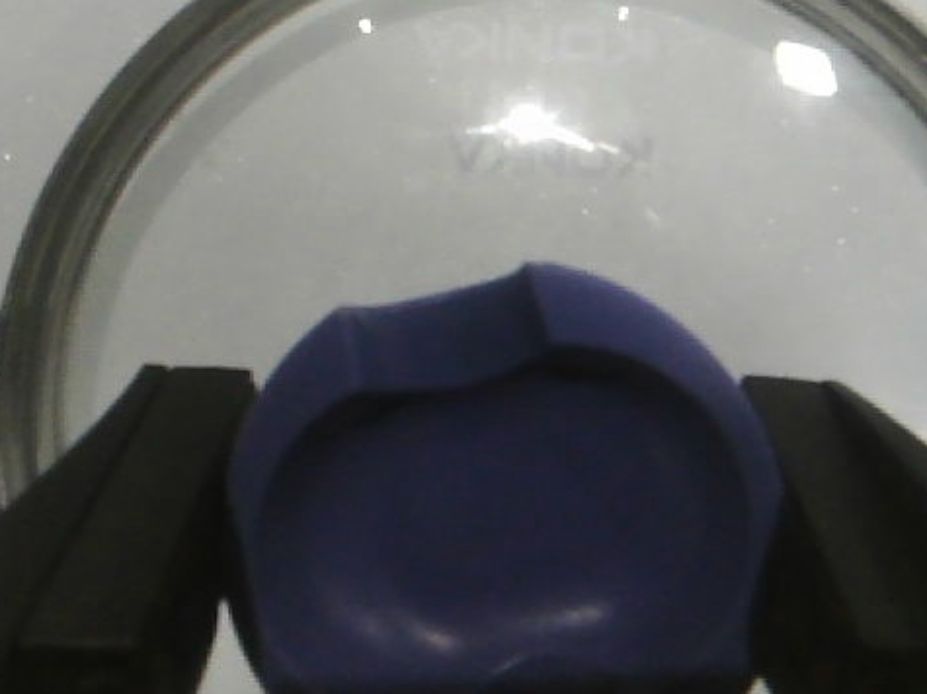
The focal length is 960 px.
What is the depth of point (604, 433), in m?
0.091
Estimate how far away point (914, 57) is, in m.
0.147
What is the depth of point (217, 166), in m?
0.159
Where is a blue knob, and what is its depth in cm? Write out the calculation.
Position in the image: (506, 482)
Endpoints: (231, 509), (778, 484)
Size in pixels = √((778 - 231)² + (509 - 484)²) = 548 px
True size ≈ 5.2 cm
Distance from the camera = focal length × true size / size in pixels = 960 × 5.2 / 548 = 9.1 cm
